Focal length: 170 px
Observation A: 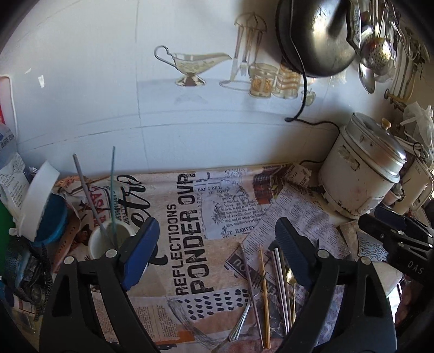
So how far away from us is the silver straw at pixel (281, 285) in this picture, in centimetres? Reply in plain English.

I'd estimate 26.4 cm.

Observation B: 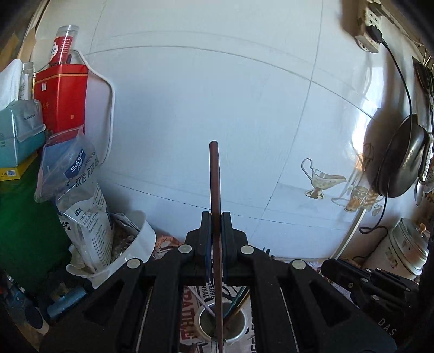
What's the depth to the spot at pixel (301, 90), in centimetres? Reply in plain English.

I'd say 22.5 cm.

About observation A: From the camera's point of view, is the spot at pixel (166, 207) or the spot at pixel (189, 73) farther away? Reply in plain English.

The more distant is the spot at pixel (166, 207).

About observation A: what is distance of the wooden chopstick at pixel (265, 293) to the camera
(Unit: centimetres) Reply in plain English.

It's about 25.2 cm away.

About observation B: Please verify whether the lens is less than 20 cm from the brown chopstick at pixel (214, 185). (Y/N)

Y

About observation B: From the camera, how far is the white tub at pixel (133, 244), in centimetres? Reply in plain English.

I'd estimate 21.7 cm.

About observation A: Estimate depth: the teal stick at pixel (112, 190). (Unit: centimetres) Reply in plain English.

Roughly 35.9 cm.

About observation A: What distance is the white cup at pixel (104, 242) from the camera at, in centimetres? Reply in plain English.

Maybe 22.2 cm.

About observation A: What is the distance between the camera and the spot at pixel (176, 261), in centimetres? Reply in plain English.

Looks like 29.0 cm.

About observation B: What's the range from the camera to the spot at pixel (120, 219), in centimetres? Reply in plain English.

Around 26.7 cm.

